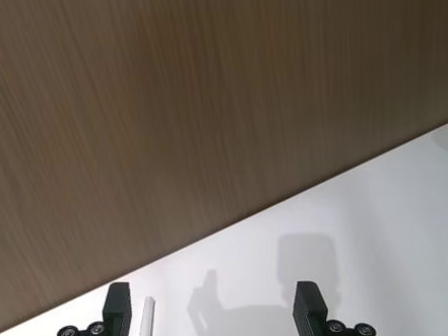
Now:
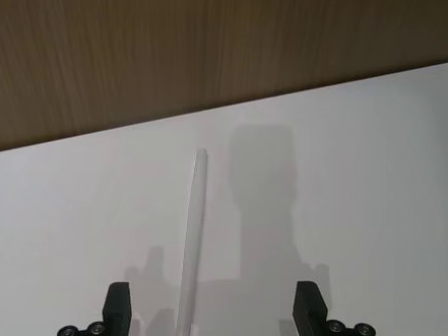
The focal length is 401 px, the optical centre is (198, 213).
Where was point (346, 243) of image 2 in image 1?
out of view
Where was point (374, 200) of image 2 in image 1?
[279, 313]
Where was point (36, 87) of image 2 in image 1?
[11, 280]
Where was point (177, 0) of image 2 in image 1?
[105, 192]
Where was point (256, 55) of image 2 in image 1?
[184, 210]
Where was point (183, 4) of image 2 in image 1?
[111, 193]
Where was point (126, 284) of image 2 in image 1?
on the gripper
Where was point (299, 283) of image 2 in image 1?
on the gripper
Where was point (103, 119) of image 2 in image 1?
[70, 290]
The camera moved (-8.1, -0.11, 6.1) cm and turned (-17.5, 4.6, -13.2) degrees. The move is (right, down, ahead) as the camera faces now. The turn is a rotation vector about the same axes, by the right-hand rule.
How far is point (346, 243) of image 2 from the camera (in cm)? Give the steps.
Match in image 1: out of view, so can't triangulate
Depth ≈ 22.3 cm
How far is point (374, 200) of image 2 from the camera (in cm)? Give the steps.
Match in image 1: (279, 313)
Lens distortion: small
Without the rotation = (279, 313) rotated by (17.5, -4.6, 13.2) degrees = (234, 201)
Parallax in x = 234 - 374 = -140 px
Pixels from centre = 234 - 198 = 36 px
Depth = (focal length * move right - pixels from centre * move ahead) / parallax = (401 * (-8.1) - 36 * 6.1) / (-140) = (-3248.1 - 219.6) / (-140) = -3467.7 / (-140) = 24.8 cm
